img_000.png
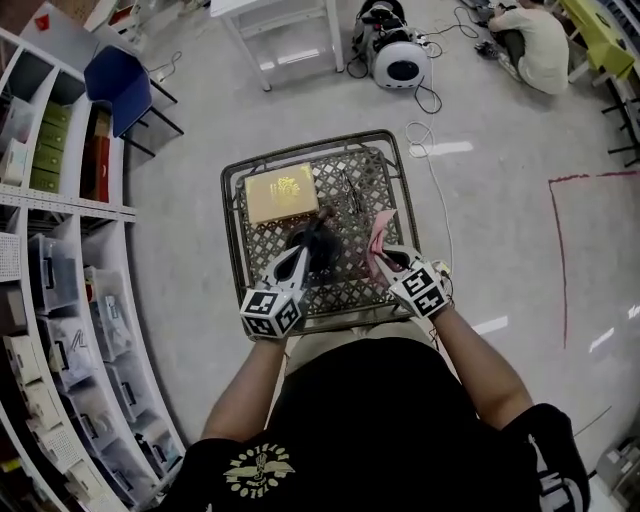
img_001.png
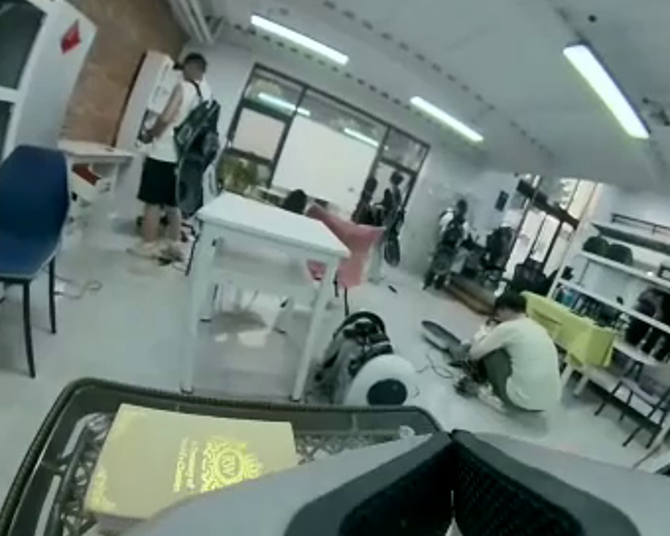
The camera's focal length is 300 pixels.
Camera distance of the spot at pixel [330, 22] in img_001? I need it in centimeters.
Its depth is about 287 cm.

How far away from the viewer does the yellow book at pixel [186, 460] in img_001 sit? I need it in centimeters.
31 cm from the camera.

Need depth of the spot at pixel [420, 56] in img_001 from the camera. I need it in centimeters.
Estimated at 304 cm.

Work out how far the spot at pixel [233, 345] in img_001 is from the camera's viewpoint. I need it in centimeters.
I'd say 180 cm.

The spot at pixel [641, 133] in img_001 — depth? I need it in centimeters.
That's 150 cm.

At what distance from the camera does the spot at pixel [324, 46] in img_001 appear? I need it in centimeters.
Depth: 316 cm.

